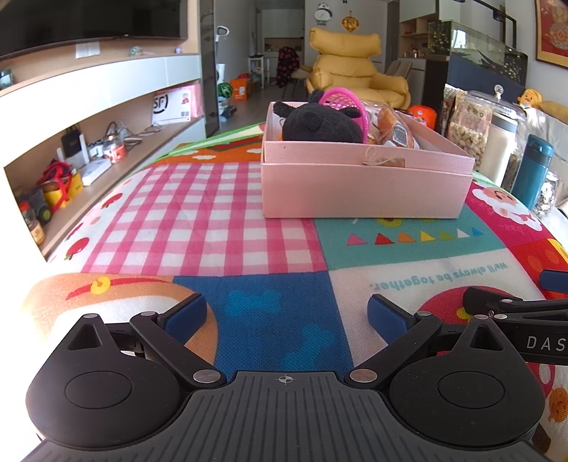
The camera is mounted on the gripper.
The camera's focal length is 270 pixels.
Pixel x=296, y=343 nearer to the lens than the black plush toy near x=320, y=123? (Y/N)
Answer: Y
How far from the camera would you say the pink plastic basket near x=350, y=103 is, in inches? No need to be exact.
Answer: 10
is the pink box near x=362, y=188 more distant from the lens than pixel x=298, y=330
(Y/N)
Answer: Y
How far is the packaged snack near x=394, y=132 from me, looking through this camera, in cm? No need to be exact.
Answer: 25
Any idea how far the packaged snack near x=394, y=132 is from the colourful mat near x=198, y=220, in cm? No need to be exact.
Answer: 22
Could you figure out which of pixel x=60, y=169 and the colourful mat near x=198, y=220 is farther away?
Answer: pixel x=60, y=169
